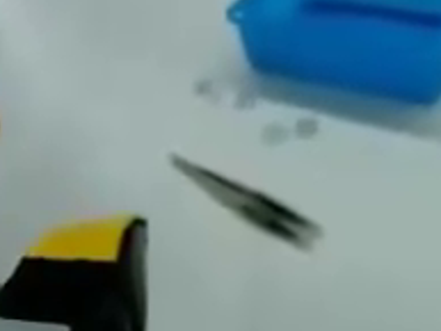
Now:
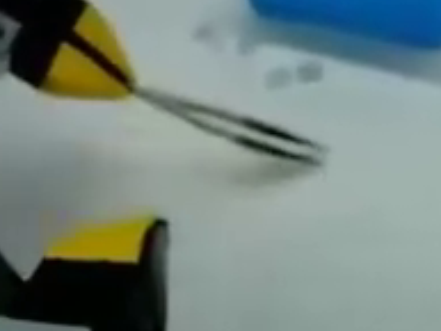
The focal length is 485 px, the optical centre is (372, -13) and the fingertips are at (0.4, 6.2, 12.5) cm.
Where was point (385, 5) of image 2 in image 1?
[378, 63]
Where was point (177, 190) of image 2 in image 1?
[173, 235]
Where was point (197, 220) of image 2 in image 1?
[196, 267]
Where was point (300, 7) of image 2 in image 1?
[296, 65]
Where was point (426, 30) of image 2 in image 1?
[418, 86]
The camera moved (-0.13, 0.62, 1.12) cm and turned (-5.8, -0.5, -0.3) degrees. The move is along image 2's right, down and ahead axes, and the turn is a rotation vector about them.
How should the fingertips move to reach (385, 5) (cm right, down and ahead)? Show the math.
In image 1: (378, 63)
Lens distortion: small
Corrected for the turn = (378, 63) rotated by (5.8, 0.5, 0.3) degrees = (382, 13)
Shift in y = 13 - 5 = 8 px, too small to triangulate
Depth ≈ 31.8 cm
Right of the camera = (x - centre x) * depth / focal length = (385 - 372) * 31.8 / 485 = 0.9 cm
Down from the camera = (y - centre y) * depth / focal length = (5 - (-13)) * 31.8 / 485 = 1.2 cm
Offset = (right, down, depth) - fingertips = (0.9, 1.2, 31.8) - (0.4, 6.2, 12.5) = (0.5, -5.0, 19.3) cm
Is that point where the fingertips would close? no
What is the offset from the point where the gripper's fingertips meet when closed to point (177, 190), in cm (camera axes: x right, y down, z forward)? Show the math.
In image 1: (173, 235)
Lens distortion: too large to triangulate
Depth ≈ 24.2 cm
Right of the camera ≈ -11.1 cm
Down from the camera ≈ 11.5 cm
Offset = (right, down, depth) - fingertips = (-11.1, 11.5, 24.2) - (0.4, 6.2, 12.5) = (-11.5, 5.3, 11.7) cm
Is that point where the fingertips would close? no
